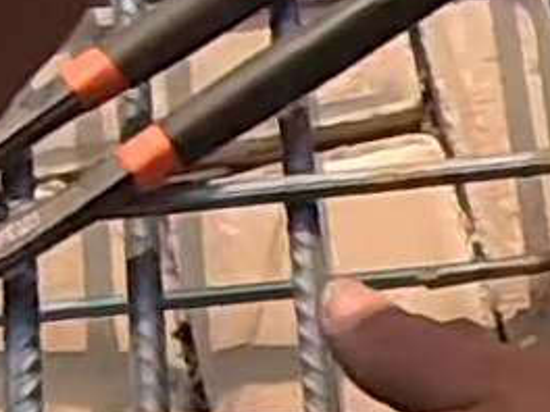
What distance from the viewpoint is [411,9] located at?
0.369m

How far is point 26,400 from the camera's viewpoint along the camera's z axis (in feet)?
1.189

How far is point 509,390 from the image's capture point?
29.3 cm

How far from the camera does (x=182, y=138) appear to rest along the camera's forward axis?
1.192 ft

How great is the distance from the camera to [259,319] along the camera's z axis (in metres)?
0.488

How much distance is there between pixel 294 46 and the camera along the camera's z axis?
365 mm

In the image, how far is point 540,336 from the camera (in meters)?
0.486

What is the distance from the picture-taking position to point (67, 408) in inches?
19.27
